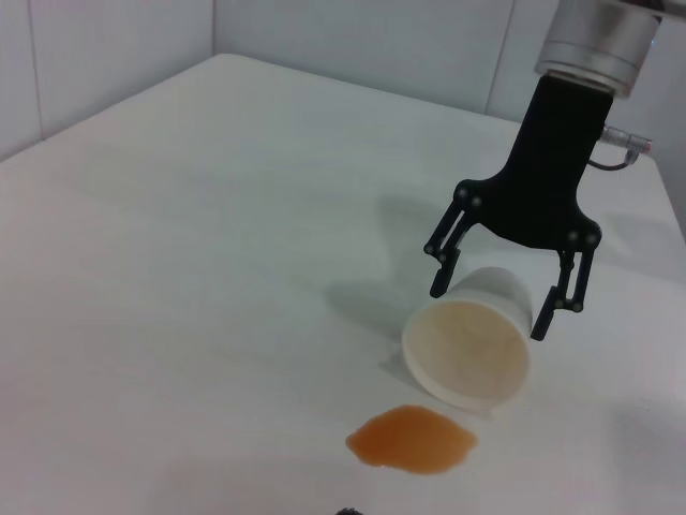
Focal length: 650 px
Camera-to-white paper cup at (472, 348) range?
424 mm.
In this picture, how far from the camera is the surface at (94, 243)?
470 mm.
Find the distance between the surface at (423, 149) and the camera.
729 mm.
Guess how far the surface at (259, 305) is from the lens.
442 mm.
